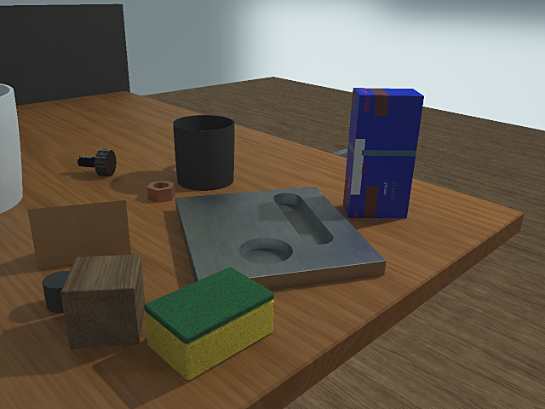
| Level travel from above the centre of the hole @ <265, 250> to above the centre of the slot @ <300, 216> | 93 mm |
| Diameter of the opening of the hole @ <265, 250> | 55 mm |
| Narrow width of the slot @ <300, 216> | 35 mm |
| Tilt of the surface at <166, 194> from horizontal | 90 deg |
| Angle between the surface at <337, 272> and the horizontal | 90 deg |
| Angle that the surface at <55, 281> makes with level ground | 0 deg |
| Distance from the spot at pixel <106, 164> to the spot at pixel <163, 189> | 121 mm |
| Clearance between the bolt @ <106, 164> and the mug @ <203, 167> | 96 mm |
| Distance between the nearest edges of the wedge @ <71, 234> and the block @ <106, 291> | 86 mm |
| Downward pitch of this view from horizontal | 24 deg |
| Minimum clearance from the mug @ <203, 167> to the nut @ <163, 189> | 26 mm |
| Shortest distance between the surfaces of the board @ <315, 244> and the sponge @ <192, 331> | 14 mm |
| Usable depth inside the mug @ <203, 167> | 79 mm |
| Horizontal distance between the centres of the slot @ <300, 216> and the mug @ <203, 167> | 200 mm |
